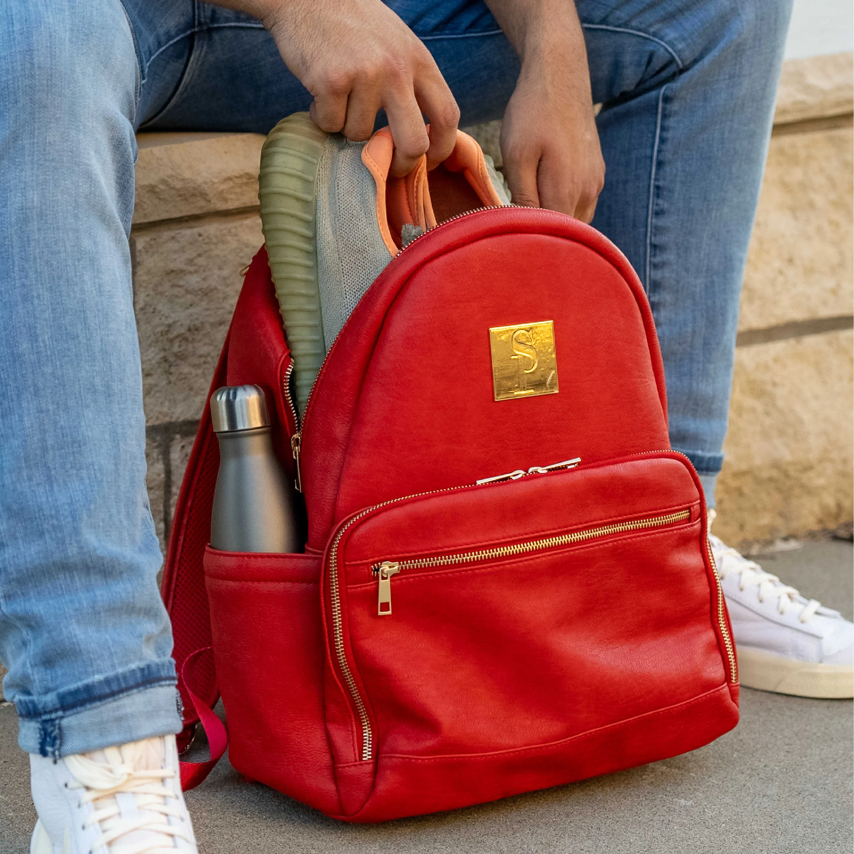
The distance from the camera to the gray knit shoe at column 346, row 223 comes out to 112.1 cm.
The depth of the surface at column 284, row 233 is 113.1 cm.
From where the picture was taken, the red leather backpack at column 462, row 541 is about 106.7 cm away.
Out of the stainless steel water bottle at column 250, row 477 and the surface at column 39, row 413, closest to the camera is the surface at column 39, row 413.
The surface at column 644, row 556 has a depth from the camera of 112.5 cm.
